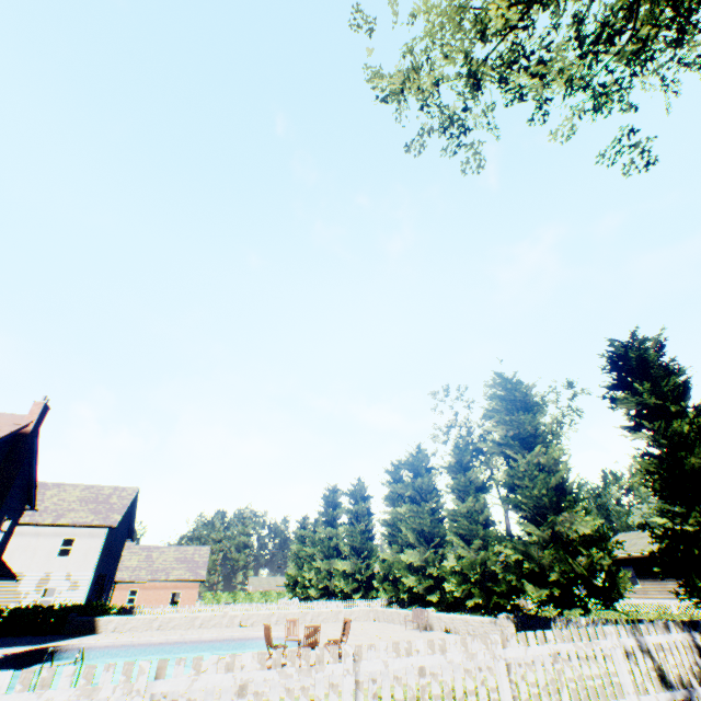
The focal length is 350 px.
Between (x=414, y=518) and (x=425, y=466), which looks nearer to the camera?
(x=414, y=518)

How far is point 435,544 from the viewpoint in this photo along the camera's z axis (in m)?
25.8

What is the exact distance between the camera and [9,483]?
65.6 ft

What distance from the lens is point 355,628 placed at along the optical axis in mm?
21766

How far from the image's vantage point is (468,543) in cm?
2252

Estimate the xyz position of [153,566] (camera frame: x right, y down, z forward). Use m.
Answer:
(-26.50, 29.16, 47.25)

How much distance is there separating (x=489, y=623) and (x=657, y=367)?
13.9m

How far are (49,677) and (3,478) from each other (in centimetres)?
2251

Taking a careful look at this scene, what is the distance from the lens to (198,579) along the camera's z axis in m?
46.7

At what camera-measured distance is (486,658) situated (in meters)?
5.75

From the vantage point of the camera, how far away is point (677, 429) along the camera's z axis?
43.8 feet

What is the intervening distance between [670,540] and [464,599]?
12769 mm

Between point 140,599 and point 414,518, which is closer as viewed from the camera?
point 414,518

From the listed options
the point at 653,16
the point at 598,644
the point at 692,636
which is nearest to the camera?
the point at 598,644

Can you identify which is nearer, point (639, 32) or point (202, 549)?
point (639, 32)

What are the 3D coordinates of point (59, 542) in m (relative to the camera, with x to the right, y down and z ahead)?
(-24.31, 16.07, 29.30)

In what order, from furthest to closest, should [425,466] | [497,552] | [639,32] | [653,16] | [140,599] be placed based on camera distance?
[140,599], [425,466], [497,552], [639,32], [653,16]

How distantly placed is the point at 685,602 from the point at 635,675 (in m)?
34.1

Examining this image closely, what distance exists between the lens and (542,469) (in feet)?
62.0

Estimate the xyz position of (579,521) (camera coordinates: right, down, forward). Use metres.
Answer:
(10.94, 8.17, 16.70)

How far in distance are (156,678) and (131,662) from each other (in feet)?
1.19

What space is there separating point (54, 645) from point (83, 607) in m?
9.07

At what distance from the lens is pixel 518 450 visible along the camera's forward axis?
20.0 meters
